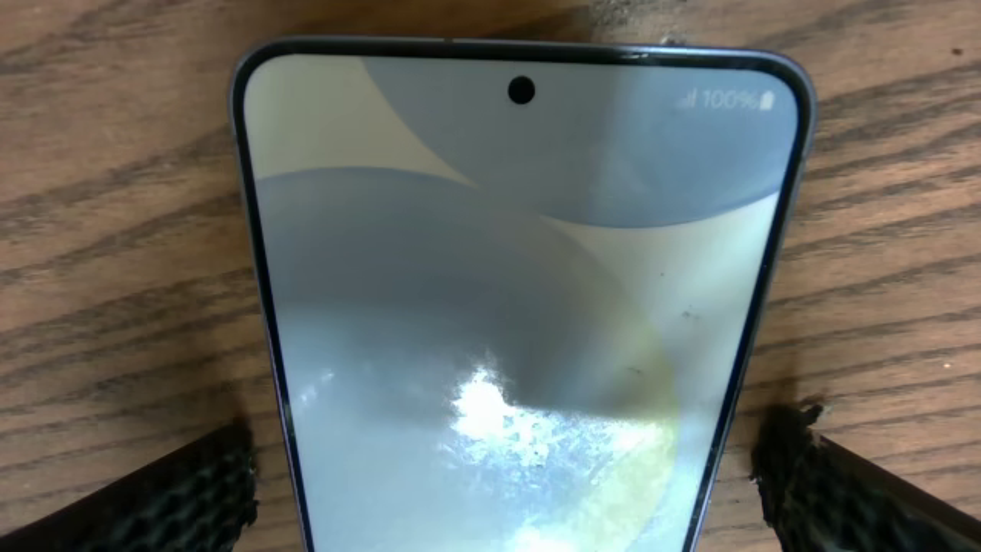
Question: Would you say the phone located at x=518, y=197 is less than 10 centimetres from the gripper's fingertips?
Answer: Yes

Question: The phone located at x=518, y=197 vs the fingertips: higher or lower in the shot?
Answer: Higher

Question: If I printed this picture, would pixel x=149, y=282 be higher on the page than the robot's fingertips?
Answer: Yes

